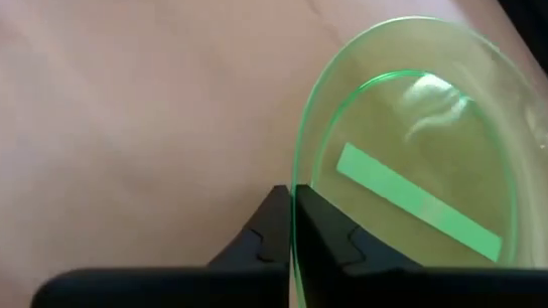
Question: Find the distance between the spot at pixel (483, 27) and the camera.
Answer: Around 7.5in

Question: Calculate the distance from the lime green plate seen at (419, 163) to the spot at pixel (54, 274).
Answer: Around 6.1in

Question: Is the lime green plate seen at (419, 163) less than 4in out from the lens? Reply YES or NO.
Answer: NO

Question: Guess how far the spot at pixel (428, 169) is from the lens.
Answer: Around 6.3in

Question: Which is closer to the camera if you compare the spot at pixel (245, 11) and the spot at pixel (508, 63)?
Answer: The spot at pixel (245, 11)

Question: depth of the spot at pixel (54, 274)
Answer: Around 4.1in

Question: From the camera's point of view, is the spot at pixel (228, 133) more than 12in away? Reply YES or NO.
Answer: NO

